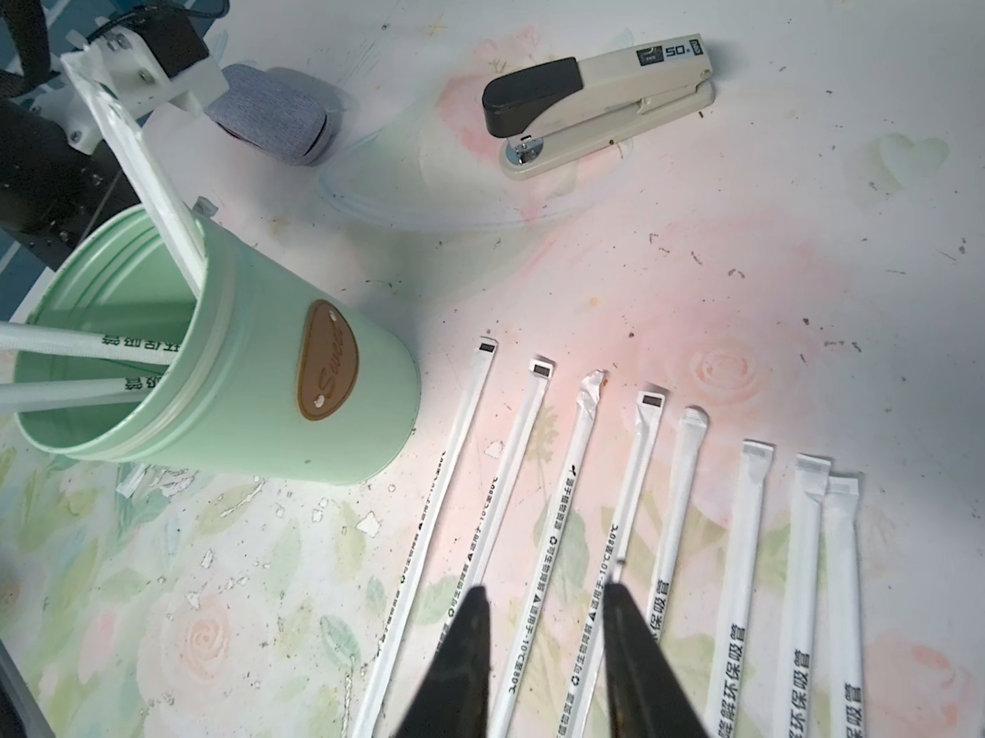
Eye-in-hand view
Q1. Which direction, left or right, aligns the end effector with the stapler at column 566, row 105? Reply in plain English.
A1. Easy: right.

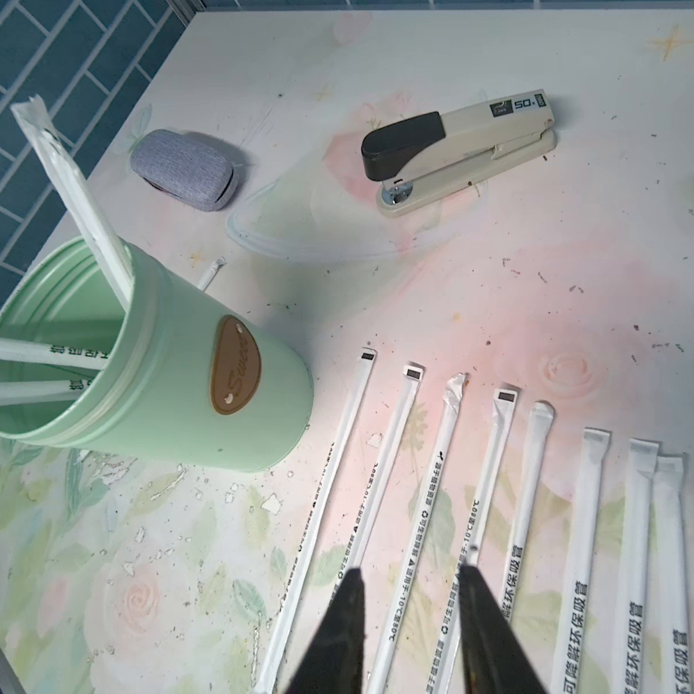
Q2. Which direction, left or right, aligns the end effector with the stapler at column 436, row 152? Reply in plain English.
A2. Easy: right.

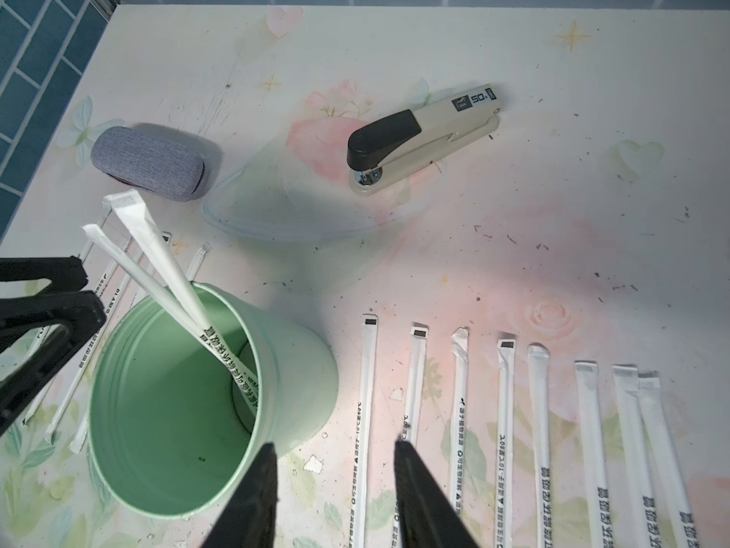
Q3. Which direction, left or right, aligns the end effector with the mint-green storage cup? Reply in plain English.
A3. Easy: left.

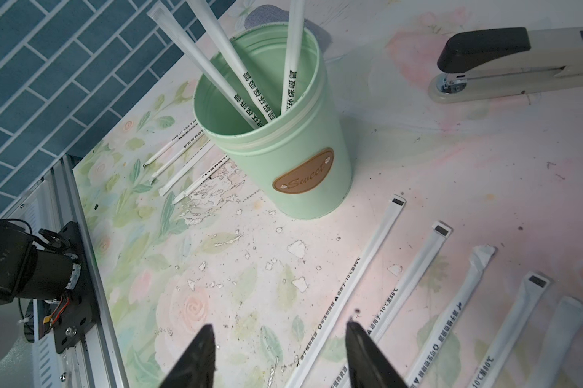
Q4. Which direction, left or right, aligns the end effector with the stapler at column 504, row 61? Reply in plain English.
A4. Easy: right.

